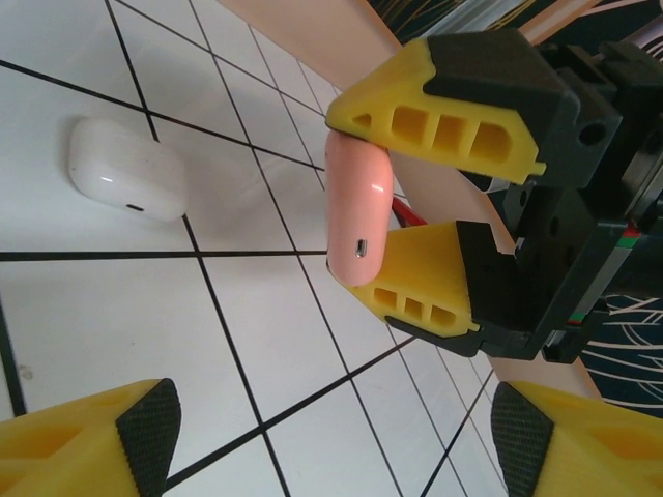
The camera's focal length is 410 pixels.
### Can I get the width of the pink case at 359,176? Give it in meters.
0.020 m

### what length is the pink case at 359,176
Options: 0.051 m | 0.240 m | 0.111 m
0.051 m

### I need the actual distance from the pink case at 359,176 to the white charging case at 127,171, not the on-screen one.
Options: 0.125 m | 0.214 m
0.125 m

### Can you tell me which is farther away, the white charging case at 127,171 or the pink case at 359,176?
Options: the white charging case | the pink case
the white charging case

